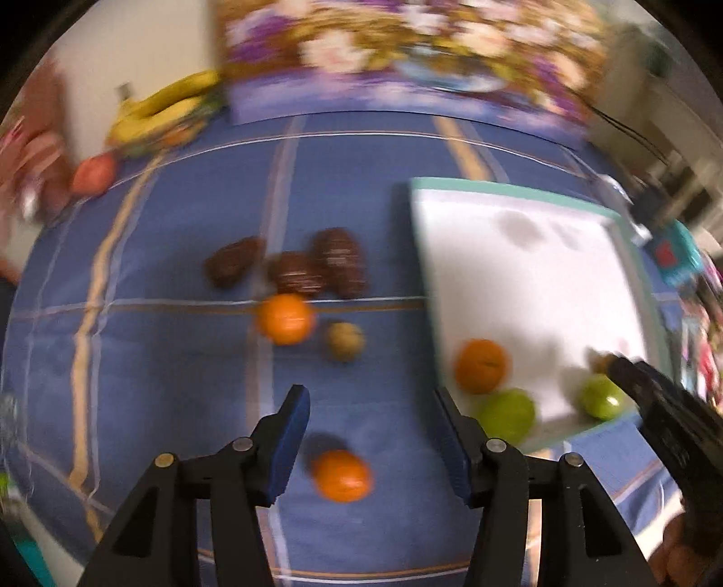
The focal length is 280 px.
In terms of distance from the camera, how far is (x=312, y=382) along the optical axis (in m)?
0.187

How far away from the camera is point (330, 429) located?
0.578 ft

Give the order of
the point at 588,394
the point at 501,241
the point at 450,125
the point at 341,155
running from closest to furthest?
the point at 588,394 < the point at 501,241 < the point at 341,155 < the point at 450,125

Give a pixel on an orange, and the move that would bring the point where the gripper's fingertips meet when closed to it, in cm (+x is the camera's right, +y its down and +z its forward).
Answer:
[343,476], offset (-1.3, 5.8, 1.2)

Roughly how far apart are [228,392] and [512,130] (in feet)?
1.684

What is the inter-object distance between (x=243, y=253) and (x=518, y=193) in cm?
26.4

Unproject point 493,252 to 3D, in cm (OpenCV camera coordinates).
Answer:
(11.6, -5.9, 22.8)

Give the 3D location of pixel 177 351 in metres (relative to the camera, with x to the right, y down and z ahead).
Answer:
(-0.154, 0.028, 0.188)

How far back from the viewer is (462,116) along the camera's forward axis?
1.033ft

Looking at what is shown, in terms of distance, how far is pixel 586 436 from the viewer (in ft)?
0.564

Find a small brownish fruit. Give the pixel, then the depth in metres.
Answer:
(345, 341), 0.182 metres

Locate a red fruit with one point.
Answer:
[92,174]

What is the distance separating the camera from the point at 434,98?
11.59 inches

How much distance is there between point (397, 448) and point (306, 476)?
6.5cm

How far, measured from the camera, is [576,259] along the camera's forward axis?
23.2 centimetres

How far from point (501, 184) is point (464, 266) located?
9.7 cm

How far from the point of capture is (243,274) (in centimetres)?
20.7

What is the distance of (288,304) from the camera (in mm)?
179

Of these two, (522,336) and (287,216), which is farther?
(287,216)
